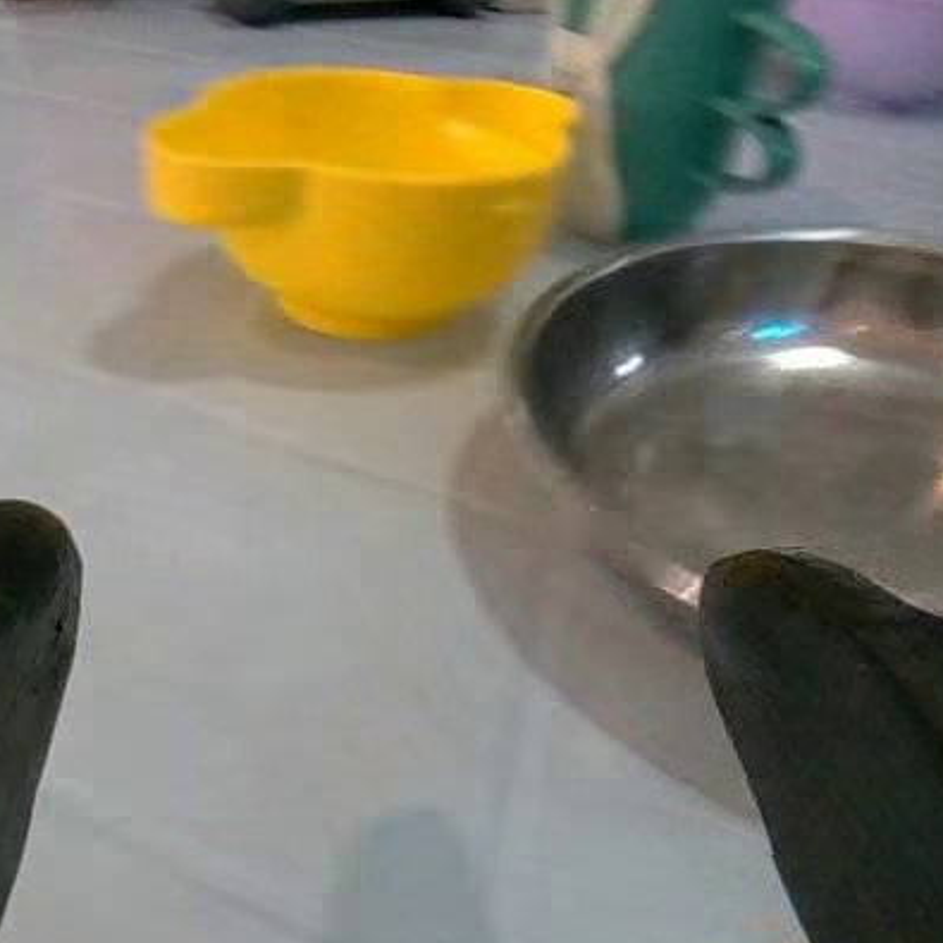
Do you know how wide the bowl @ x=378, y=194 is? Round it.
=> About 10 centimetres.
Estimate depth: the bowl @ x=378, y=194. Round it.
=> Estimated at 24 centimetres.
